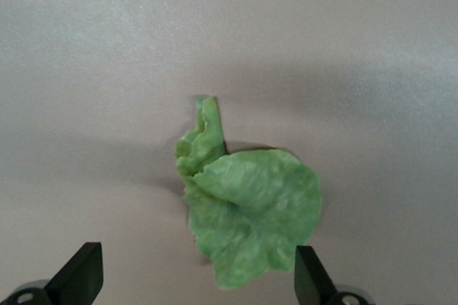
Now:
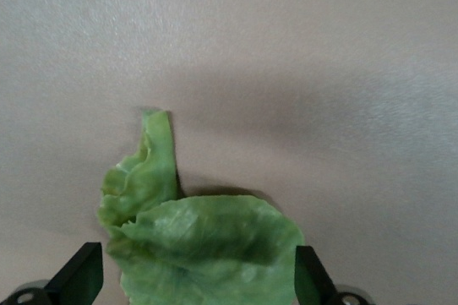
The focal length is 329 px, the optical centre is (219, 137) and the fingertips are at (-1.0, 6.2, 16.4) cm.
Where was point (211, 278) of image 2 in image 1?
[256, 209]
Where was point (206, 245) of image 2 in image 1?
[251, 186]
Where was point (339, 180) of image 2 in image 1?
[340, 134]
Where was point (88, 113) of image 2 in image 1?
[157, 104]
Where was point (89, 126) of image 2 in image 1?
[158, 112]
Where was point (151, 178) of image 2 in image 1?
[208, 143]
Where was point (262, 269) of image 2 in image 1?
[291, 200]
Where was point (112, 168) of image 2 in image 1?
[179, 140]
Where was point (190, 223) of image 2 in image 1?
[239, 170]
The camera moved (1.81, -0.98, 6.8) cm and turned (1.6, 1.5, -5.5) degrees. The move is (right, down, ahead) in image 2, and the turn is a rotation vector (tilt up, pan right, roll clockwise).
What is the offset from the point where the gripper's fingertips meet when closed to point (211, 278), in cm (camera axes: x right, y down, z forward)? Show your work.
In image 1: (256, 209)
Lens distortion: small
Without the rotation = (256, 209) rotated by (-1.6, -1.5, 5.5) degrees = (240, 221)
Disparity in y = 221 - 278 = -57 px
Pixels from centre = 221 - 137 = 84 px
Depth = (focal length × move down - pixels from centre × move ahead) / disparity = (329 × (-0.98) - 84 × 6.8) / (-57) = (-322.42 - 571.2) / (-57) = -893.62 / (-57) = 15.7 cm
Right of the camera = (x - centre x) × depth / focal length = (211 - 219) × 15.7 / 329 = -0.4 cm
Down from the camera = (y - centre y) × depth / focal length = (278 - 137) × 15.7 / 329 = 6.7 cm
From the fingertips = (right, down, depth) - fingertips = (-0.4, 6.7, 15.7) - (-1.0, 6.2, 16.4) = (0.6, 0.5, -0.7) cm
Would closing now pinch that exact spot? yes
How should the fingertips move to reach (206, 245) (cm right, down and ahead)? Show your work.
In image 1: (251, 186)
Lens distortion: small
Without the rotation = (251, 186) rotated by (-1.6, -1.5, 5.5) degrees = (237, 198)
Disparity in y = 198 - 245 = -47 px
Pixels from centre = 198 - 137 = 61 px
Depth = (focal length × move down - pixels from centre × move ahead) / disparity = (329 × (-0.98) - 61 × 6.8) / (-47) = (-322.42 - 414.8) / (-47) = -737.22 / (-47) = 15.7 cm
Right of the camera = (x - centre x) × depth / focal length = (206 - 219) × 15.7 / 329 = -0.6 cm
Down from the camera = (y - centre y) × depth / focal length = (245 - 137) × 15.7 / 329 = 5.2 cm
From the fingertips = (right, down, depth) - fingertips = (-0.6, 5.2, 15.7) - (-1.0, 6.2, 16.4) = (0.4, -1.0, -0.7) cm
Would closing now pinch that exact spot? maybe
